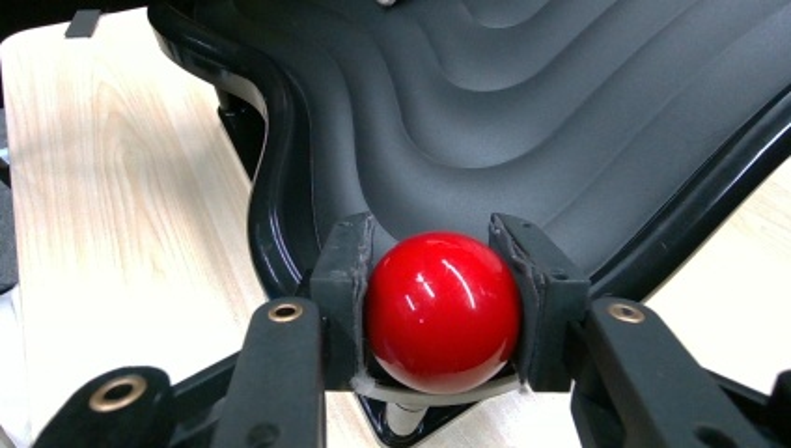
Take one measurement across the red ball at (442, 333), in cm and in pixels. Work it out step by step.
Actual size ≈ 3.3 cm
Edge pixels: (442, 232), (442, 392)
Apparent size = 392 - 232 = 160 px
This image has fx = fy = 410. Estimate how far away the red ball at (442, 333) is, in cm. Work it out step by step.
Depth = focal length * actual size / apparent size = 410 * 3.3 / 160 = 8.5 cm
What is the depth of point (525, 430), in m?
0.20
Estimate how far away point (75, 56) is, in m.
0.35
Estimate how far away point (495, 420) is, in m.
0.20
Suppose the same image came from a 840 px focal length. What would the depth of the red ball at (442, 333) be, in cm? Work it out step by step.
Depth = focal length * actual size / apparent size = 840 * 3.3 / 160 = 17.3 cm
